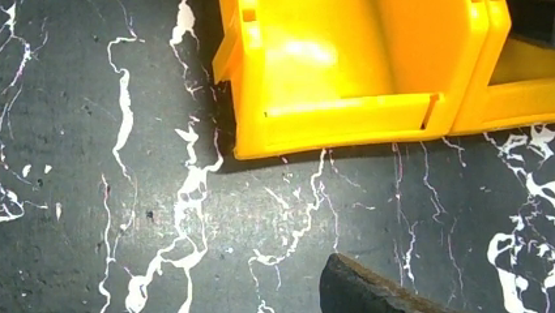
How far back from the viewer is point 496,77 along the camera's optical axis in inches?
14.81

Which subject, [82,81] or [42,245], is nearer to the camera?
[42,245]

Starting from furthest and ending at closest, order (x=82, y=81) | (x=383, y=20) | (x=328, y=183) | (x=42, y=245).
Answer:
1. (x=383, y=20)
2. (x=328, y=183)
3. (x=82, y=81)
4. (x=42, y=245)

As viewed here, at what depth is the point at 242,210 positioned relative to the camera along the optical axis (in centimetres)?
32.4

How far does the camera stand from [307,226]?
333 millimetres

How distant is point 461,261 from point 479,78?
10.8cm

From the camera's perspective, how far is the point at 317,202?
1.110 ft

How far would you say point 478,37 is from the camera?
0.984 feet

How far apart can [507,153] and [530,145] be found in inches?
0.67

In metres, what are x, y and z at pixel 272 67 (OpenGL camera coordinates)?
(-0.005, 0.053, -0.347)

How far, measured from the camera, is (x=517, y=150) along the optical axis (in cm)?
38.3

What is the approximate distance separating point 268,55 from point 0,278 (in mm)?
201

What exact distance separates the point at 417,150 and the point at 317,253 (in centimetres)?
9.0

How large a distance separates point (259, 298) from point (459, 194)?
138 mm

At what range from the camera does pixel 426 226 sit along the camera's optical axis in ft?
1.163

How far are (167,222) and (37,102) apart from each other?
3.99 inches

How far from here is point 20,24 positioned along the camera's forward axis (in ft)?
1.025

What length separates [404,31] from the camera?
348 millimetres

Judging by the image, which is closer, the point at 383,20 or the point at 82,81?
the point at 82,81

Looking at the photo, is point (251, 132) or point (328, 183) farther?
point (328, 183)

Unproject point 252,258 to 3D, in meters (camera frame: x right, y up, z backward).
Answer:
(-0.015, -0.058, -0.320)

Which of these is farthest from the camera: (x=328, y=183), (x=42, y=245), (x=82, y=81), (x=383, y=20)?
(x=383, y=20)

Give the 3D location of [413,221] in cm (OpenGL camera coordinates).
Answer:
(7.7, -3.9, -35.3)
